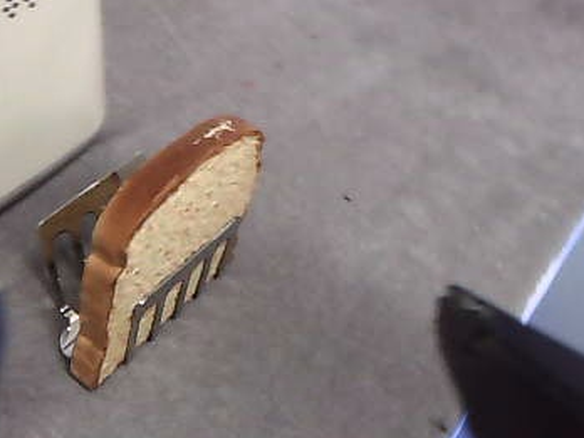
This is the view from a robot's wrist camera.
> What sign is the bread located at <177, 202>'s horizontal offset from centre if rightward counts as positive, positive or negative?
negative
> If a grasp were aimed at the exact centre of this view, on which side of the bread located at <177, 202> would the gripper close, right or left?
right
